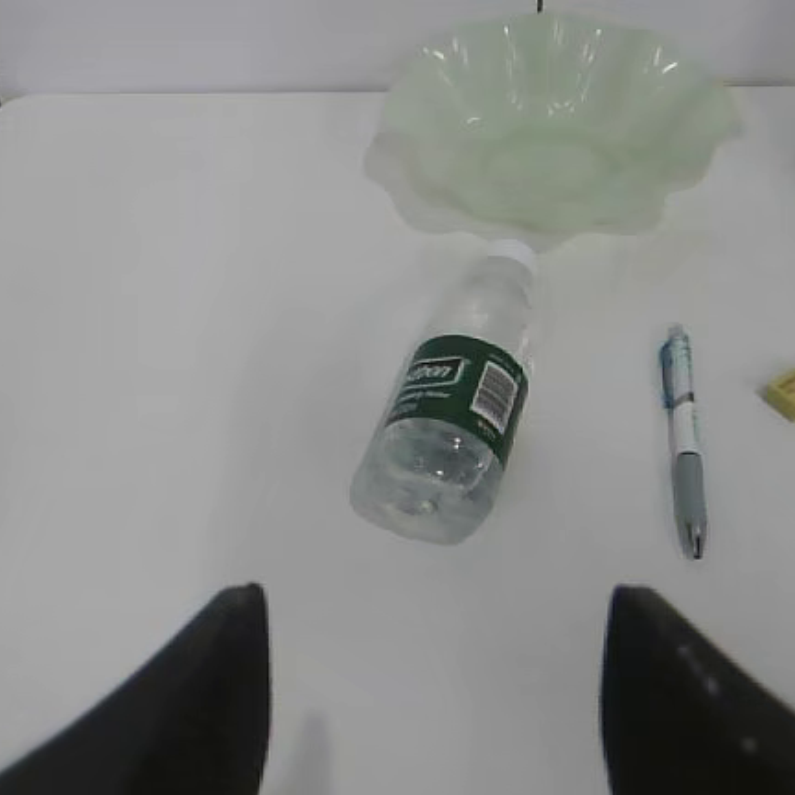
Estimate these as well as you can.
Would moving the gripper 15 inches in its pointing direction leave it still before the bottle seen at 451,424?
No

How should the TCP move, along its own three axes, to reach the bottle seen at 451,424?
0.5 inches right, 2.7 inches down, 9.8 inches forward

